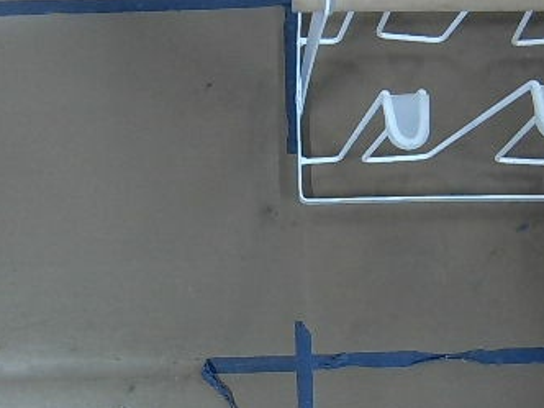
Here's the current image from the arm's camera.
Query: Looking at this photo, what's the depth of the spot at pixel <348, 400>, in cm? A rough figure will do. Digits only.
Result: 48
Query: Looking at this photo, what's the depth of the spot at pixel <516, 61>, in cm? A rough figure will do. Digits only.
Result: 51
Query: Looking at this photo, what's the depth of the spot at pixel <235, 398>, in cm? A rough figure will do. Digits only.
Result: 48
